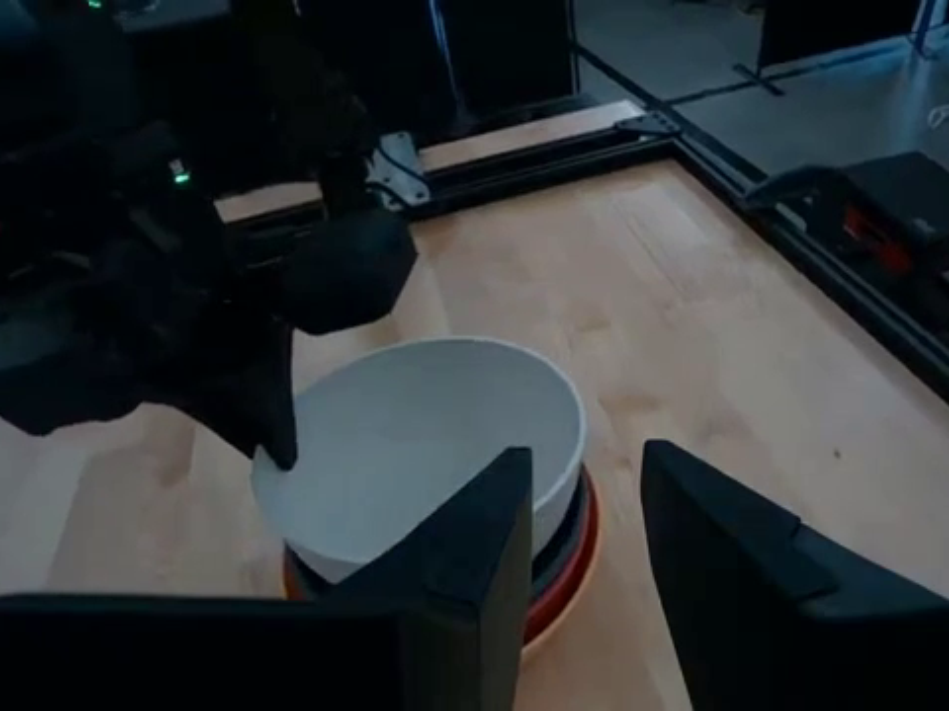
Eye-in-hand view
The white bowl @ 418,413 is positioned to the gripper's left.
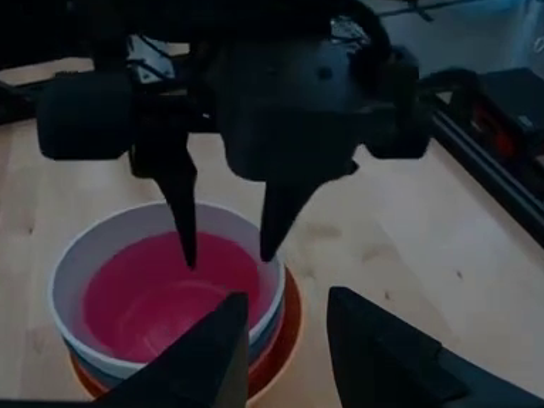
The white bowl @ 144,221 is positioned to the gripper's left.
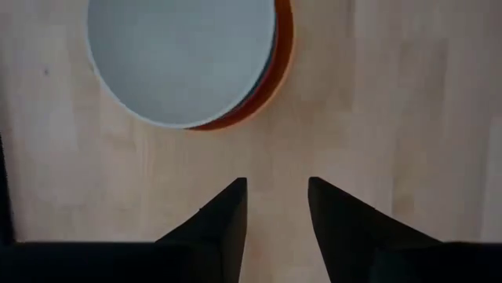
The white bowl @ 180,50 is positioned to the gripper's left.
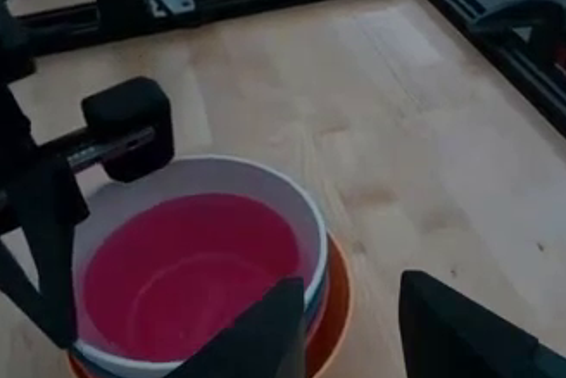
The white bowl @ 199,173 is positioned to the gripper's left.
